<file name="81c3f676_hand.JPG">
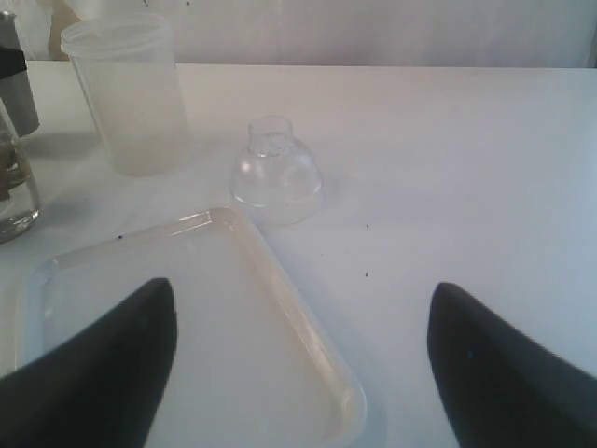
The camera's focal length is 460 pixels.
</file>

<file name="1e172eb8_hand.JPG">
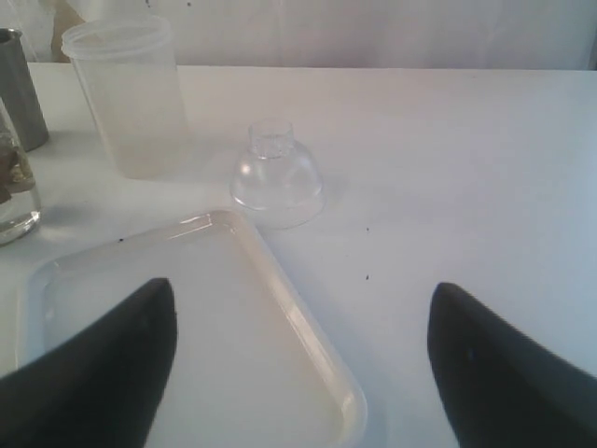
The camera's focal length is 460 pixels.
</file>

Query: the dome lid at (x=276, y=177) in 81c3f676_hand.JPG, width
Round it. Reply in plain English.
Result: Something like 8 cm.
